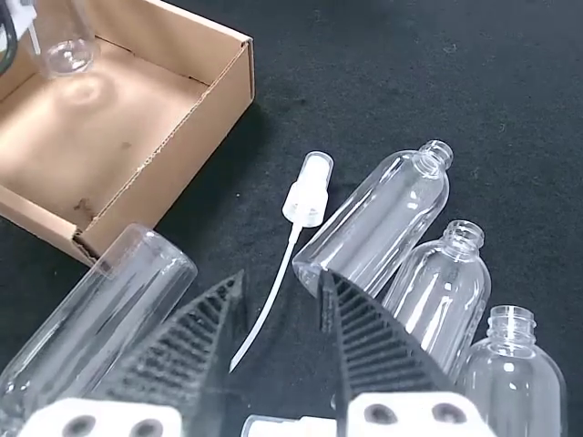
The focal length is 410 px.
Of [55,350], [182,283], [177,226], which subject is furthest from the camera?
[177,226]

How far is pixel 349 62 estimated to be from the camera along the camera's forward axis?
28.6cm

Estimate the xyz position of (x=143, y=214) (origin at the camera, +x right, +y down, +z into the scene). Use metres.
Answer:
(-0.073, 0.000, 0.212)

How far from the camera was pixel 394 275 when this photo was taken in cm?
19.7

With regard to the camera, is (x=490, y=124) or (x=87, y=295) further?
(x=490, y=124)

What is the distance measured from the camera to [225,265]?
22.0 cm

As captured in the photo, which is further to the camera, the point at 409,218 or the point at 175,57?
the point at 175,57

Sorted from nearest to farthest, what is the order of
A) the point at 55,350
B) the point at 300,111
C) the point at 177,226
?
the point at 55,350 → the point at 177,226 → the point at 300,111

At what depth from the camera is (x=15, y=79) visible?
0.896 ft

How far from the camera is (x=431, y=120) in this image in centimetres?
26.3

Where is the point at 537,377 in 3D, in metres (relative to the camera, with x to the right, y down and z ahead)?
(0.100, 0.065, 0.164)

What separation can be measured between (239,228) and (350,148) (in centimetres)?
8.5

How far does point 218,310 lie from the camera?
10.9 centimetres

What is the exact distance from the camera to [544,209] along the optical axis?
0.235 m

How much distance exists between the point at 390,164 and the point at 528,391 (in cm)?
11.9

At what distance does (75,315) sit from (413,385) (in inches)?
5.57

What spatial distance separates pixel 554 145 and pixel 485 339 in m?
0.143

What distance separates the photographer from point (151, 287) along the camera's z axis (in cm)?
18.2

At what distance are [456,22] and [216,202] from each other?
8.85 inches

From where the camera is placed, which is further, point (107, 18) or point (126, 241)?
point (107, 18)

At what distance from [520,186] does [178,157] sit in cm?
19.5

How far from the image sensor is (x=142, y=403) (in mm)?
79

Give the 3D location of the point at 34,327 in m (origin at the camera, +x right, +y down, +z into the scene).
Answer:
(-0.124, 0.056, 0.204)
